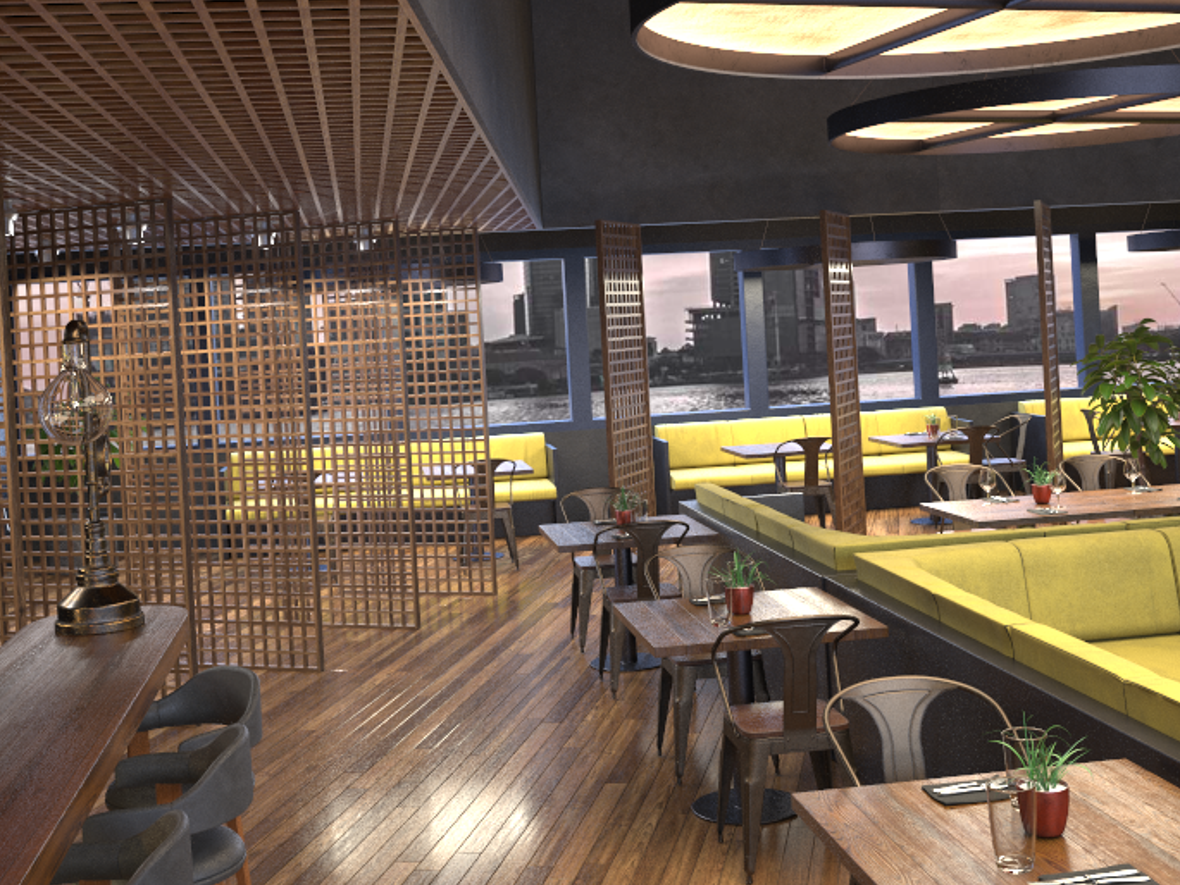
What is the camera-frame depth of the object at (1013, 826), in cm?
319.8
